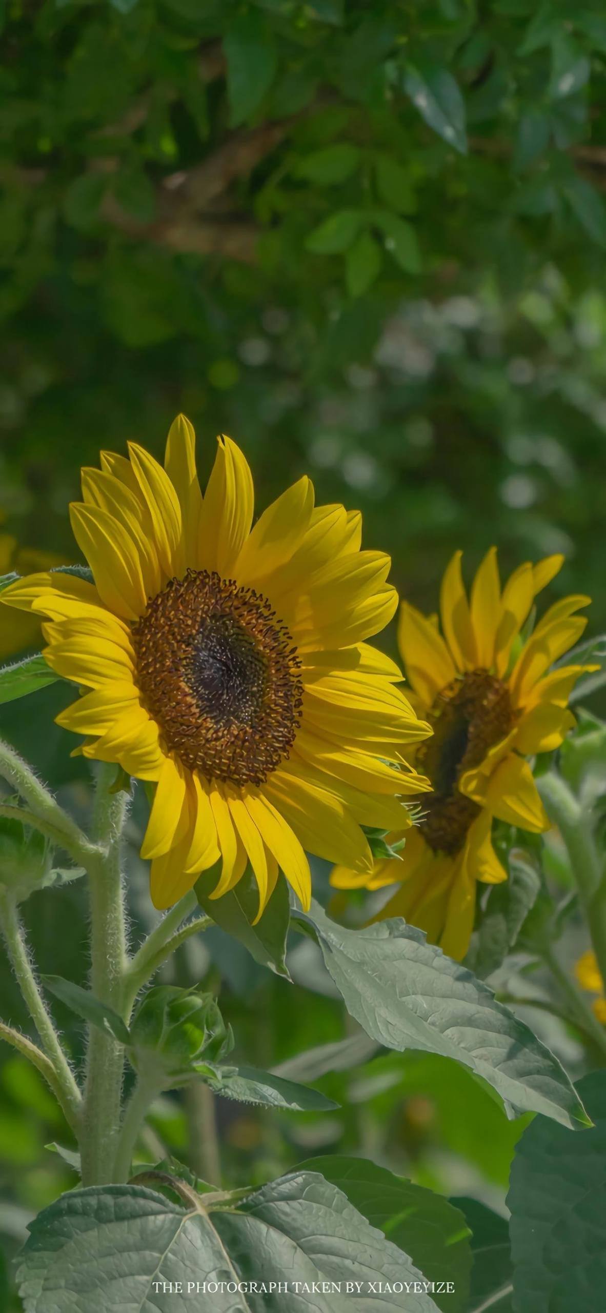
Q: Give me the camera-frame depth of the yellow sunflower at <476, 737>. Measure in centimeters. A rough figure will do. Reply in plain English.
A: In this image, the depth of the yellow sunflower at <476, 737> is roughly 80 centimeters.
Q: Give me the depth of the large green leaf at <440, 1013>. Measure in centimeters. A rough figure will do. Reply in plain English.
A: In this image, the depth of the large green leaf at <440, 1013> is roughly 66 centimeters.
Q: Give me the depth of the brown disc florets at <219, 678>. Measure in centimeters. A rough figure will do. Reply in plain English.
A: In this image, the depth of the brown disc florets at <219, 678> is roughly 69 centimeters.
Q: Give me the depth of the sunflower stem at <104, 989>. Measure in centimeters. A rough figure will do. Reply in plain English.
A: In this image, the depth of the sunflower stem at <104, 989> is roughly 65 centimeters.
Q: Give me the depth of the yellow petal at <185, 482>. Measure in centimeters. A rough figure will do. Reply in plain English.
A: In this image, the depth of the yellow petal at <185, 482> is roughly 66 centimeters.
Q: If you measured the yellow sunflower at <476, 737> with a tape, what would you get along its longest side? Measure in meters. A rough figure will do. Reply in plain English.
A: Taking its longest dimension, the yellow sunflower at <476, 737> measures about 0.15 meters.
